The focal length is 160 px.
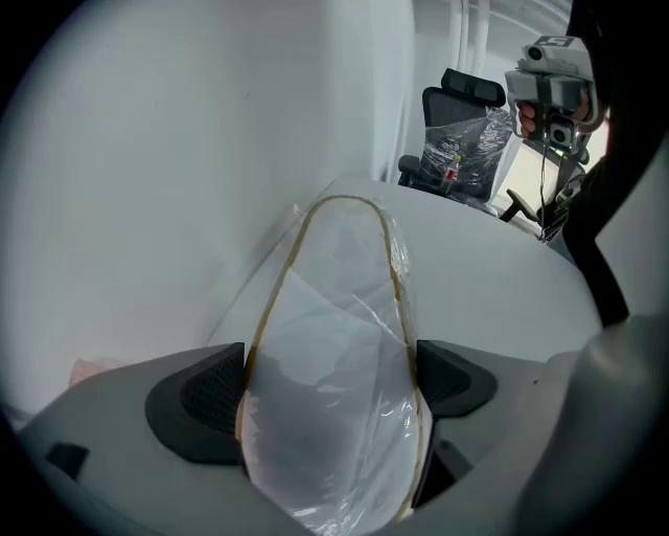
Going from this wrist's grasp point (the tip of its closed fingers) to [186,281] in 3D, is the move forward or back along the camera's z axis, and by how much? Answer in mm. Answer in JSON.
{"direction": "back", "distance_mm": 18}

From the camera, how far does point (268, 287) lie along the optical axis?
144mm

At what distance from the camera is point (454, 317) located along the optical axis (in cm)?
11.9

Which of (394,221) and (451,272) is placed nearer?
(451,272)

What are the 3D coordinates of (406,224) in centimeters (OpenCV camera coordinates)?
(9.1, -5.5, 18.5)

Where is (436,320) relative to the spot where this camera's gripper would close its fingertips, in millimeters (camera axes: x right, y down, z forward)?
(81, -8, 10)

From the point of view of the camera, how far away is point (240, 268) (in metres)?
0.141

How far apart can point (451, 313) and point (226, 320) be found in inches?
8.11

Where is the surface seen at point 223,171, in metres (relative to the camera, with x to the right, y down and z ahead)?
(-0.080, -0.070, 0.090)

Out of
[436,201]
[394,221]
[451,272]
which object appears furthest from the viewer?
[436,201]

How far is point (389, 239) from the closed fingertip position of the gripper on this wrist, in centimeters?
11.2

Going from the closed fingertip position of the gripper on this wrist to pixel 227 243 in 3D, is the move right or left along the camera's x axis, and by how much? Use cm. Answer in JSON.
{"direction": "left", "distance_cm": 9.7}

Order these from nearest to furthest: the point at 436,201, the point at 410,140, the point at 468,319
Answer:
the point at 468,319, the point at 436,201, the point at 410,140

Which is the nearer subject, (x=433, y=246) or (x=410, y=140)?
(x=433, y=246)

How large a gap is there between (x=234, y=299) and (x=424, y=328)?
176mm

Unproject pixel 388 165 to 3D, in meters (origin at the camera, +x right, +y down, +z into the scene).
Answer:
(0.271, -0.510, 0.688)

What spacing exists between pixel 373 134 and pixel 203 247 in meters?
0.482

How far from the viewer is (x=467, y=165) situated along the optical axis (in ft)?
1.901

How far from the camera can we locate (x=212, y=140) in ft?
0.237

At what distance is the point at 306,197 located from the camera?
0.202 metres

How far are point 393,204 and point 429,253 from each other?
90mm

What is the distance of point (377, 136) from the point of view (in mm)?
395

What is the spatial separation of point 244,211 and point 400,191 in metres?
0.223

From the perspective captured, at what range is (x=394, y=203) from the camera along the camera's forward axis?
0.208m

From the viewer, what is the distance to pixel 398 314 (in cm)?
10.6

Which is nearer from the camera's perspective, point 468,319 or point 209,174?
point 209,174

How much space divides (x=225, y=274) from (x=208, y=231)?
0.043 metres
